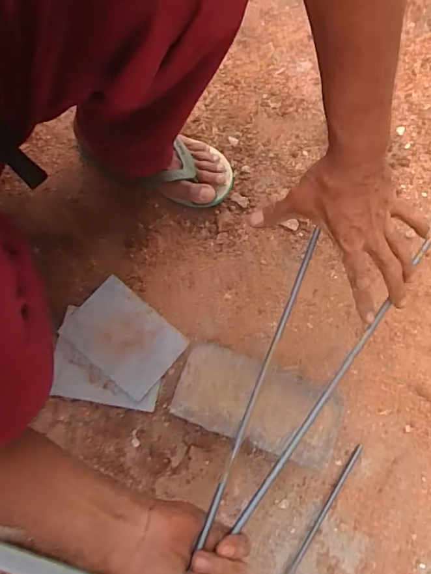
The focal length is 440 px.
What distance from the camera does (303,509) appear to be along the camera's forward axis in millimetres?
607

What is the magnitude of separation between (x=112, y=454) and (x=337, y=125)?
0.501 meters

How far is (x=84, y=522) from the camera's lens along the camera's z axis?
377mm

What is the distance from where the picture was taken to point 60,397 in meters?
0.615

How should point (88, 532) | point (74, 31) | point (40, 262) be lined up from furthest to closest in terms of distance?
point (40, 262), point (88, 532), point (74, 31)

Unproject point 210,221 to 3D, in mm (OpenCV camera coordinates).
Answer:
(-8, -104, 701)

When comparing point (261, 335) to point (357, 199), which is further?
point (261, 335)

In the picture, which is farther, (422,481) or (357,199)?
(422,481)

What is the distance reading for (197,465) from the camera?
608mm

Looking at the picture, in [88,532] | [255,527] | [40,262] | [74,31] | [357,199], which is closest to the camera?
[74,31]

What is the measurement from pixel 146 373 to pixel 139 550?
0.284 metres

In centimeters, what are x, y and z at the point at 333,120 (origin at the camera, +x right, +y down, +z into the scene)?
(10.2, -14.5, 38.3)

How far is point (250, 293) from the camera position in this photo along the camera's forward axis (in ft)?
2.213

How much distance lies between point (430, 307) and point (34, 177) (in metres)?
0.575

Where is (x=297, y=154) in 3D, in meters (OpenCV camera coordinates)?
(0.131, -0.213, 0.708)

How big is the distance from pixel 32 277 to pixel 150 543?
0.453 m

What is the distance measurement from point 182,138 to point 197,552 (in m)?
0.547

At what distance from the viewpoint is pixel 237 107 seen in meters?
0.726

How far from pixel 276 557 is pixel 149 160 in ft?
1.849

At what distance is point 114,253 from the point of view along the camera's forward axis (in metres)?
0.672

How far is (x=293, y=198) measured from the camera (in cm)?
46.6

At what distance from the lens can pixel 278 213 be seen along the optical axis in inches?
18.89

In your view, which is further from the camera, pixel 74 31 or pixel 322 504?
pixel 322 504
